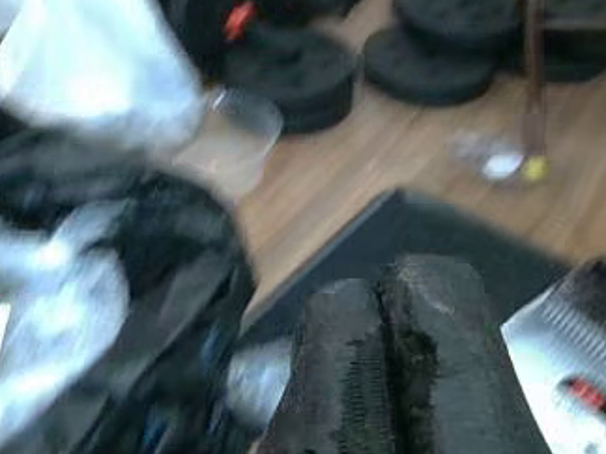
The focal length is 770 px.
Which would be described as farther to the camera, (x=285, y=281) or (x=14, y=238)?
(x=285, y=281)

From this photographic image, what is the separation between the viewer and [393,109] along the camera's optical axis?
1.138 metres

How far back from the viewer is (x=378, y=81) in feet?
3.812

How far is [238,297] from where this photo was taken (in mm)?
654

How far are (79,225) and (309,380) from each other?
610mm

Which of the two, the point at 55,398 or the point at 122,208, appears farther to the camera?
the point at 122,208

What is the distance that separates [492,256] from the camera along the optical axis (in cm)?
90.8

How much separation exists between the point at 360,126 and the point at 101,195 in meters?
0.535

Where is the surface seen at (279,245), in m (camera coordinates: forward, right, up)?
(0.939, -0.027, -0.022)

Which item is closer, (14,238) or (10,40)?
(14,238)

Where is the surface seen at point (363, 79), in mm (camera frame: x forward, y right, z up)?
(1196, 97, 235)

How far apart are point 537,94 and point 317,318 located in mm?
994

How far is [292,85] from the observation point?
42.35 inches

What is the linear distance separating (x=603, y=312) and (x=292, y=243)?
14.65 inches

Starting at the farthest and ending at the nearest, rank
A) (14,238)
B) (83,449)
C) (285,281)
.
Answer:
(285,281) → (14,238) → (83,449)

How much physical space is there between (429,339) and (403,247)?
0.856 m

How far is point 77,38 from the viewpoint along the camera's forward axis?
1.012 m

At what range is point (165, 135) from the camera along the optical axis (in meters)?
1.053

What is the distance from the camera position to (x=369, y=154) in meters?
1.064

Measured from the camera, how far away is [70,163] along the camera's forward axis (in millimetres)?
661

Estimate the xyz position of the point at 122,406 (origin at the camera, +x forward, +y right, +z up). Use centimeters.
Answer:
(56.4, -12.8, -12.8)

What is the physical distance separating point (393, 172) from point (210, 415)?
0.477 metres

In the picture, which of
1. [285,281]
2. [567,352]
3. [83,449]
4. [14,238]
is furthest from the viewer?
[285,281]
